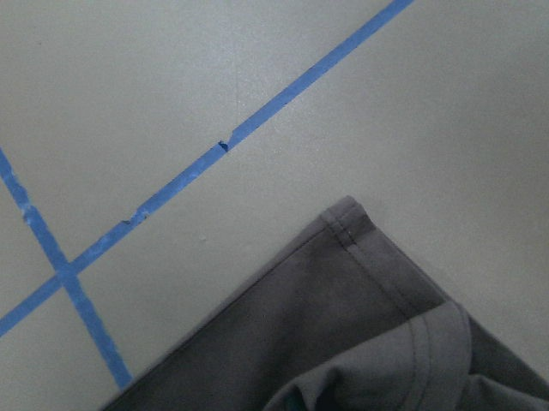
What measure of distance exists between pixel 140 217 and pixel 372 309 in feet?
0.49

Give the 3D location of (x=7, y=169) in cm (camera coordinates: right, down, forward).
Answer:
(-19.2, -2.5, 28.3)

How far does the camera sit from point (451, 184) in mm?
222

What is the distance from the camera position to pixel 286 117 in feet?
0.83

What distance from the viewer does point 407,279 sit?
207 mm

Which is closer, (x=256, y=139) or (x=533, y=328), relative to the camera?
(x=533, y=328)

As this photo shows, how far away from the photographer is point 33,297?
0.24 m

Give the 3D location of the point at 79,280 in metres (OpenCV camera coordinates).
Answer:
(-0.120, 0.047, 0.242)

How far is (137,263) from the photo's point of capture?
23.9 cm

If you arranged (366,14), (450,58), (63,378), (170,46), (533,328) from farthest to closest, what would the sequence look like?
(170,46)
(366,14)
(450,58)
(63,378)
(533,328)

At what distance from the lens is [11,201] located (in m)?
0.27

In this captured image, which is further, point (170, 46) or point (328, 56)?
point (170, 46)

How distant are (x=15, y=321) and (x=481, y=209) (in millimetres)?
280

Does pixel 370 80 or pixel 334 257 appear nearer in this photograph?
pixel 334 257

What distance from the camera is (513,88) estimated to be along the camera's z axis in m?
0.23

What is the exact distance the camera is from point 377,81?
9.93 inches

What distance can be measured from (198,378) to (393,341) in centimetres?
10.2

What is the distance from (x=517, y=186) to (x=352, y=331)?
12.0cm

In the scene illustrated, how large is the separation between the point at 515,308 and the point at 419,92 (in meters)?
0.13

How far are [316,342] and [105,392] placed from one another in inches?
4.68

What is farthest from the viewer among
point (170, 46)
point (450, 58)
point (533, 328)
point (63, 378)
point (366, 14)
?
point (170, 46)

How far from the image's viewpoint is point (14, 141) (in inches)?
11.46

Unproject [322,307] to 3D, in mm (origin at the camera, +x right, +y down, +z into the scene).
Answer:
(25, 55, 209)
